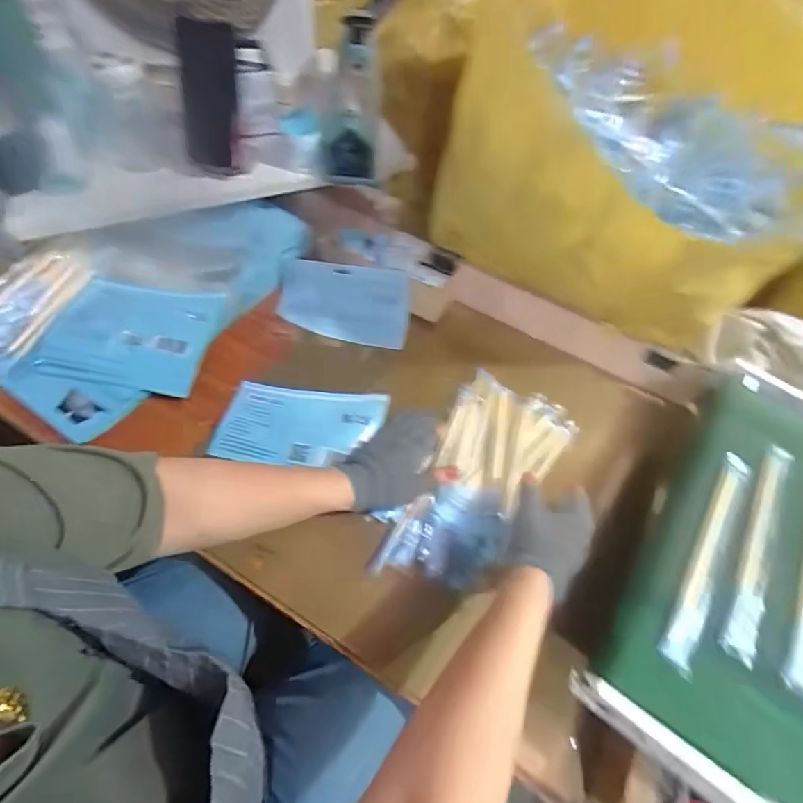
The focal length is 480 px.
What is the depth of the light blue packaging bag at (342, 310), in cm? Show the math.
Edges: (279, 295), (409, 312)
True span ≈ 19.2 cm
Apparent span = √((409 - 279)² + (312 - 295)²) = 131 px
Depth = focal length × true span / apparent span = 480 × 19.2 / 131 = 70.4 cm
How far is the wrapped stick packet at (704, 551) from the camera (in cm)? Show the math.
Edges: (742, 460), (672, 664)
True span ≈ 19.9 cm
Apparent span = √((742 - 672)² + (664 - 460)²) = 216 px
Depth = focal length × true span / apparent span = 480 × 19.9 / 216 = 44.2 cm
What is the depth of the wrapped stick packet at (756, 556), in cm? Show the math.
Edges: (779, 447), (735, 658)
True span ≈ 20.1 cm
Apparent span = √((779 - 735)² + (658 - 447)²) = 216 px
Depth = focal length × true span / apparent span = 480 × 20.1 / 216 = 44.7 cm
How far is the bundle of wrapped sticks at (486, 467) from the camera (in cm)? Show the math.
Edges: (489, 374), (374, 573)
True span ≈ 26.9 cm
Apparent span = √((489 - 374)² + (573 - 374)²) = 230 px
Depth = focal length × true span / apparent span = 480 × 26.9 / 230 = 56.1 cm
